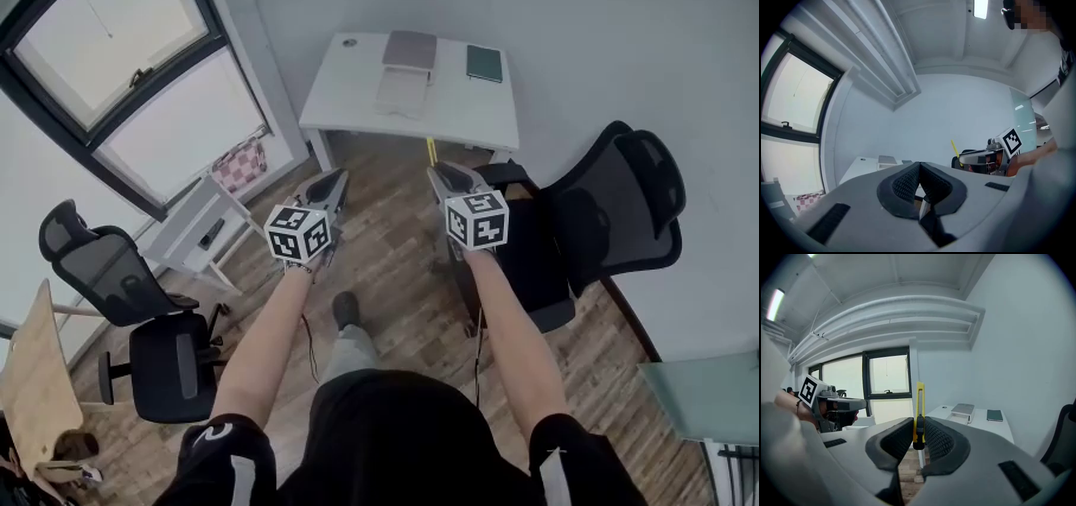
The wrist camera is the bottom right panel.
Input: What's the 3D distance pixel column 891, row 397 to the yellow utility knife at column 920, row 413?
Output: 54.8 inches
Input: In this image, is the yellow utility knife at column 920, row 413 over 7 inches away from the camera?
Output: no
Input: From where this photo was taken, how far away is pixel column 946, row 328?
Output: 45.1 inches
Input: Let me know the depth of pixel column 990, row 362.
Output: 30.4 inches
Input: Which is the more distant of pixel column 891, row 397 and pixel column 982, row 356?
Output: pixel column 891, row 397
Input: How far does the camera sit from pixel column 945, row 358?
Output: 45.6 inches
